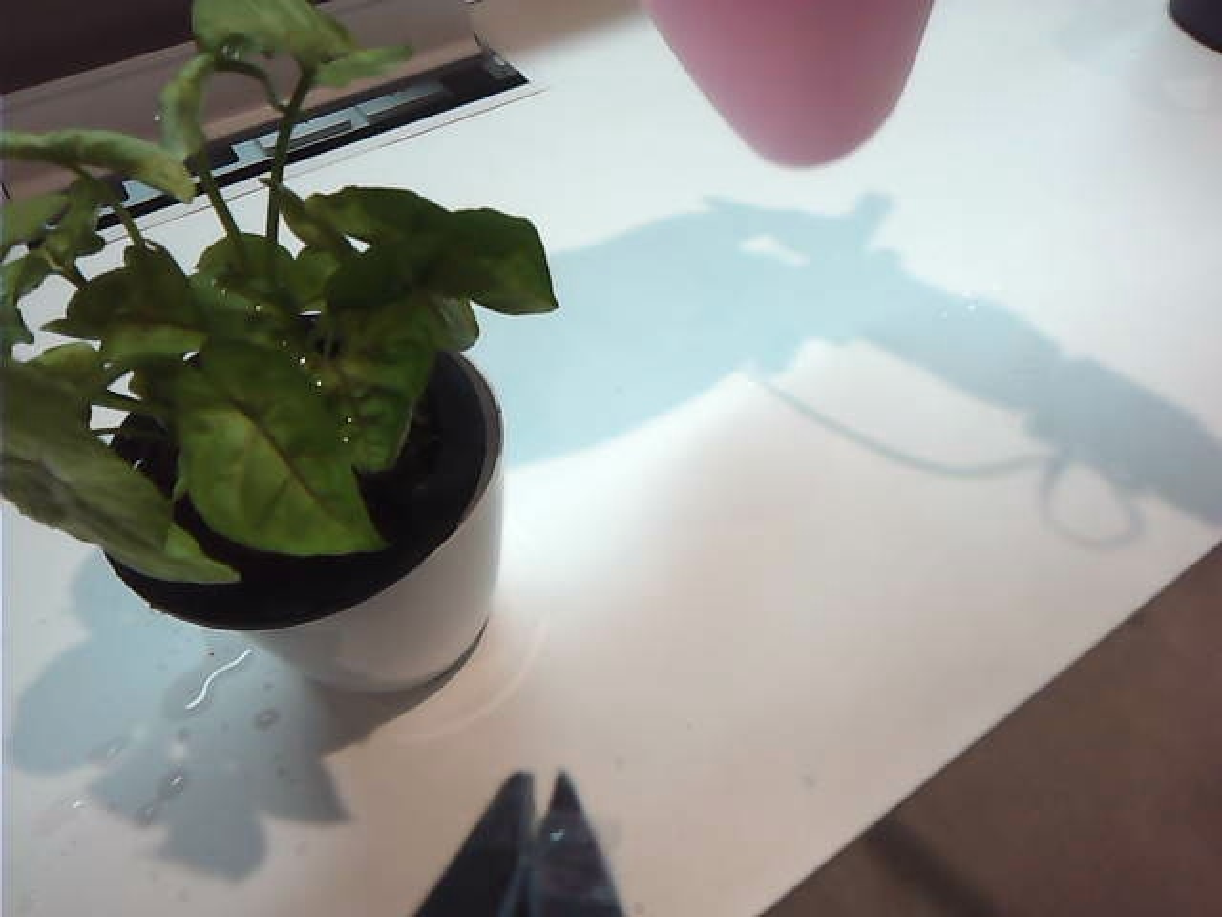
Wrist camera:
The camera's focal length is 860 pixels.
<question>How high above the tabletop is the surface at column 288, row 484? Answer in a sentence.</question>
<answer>It's 209 millimetres up.</answer>
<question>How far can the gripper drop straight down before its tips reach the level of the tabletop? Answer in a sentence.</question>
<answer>The tips are 277 millimetres up.</answer>
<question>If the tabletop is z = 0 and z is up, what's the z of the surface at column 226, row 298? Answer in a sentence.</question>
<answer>Its height is 221 millimetres.</answer>
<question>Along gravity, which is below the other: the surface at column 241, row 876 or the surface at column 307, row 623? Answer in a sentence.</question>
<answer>The surface at column 241, row 876 is lower.</answer>
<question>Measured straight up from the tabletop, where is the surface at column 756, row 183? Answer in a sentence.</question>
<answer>Its height is 0 millimetres.</answer>
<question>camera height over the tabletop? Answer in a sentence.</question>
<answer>The camera is at 375 millimetres.</answer>
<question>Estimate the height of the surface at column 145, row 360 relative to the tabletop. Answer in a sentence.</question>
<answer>It's 213 millimetres up.</answer>
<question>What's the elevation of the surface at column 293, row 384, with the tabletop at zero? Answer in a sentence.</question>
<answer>It's 218 millimetres up.</answer>
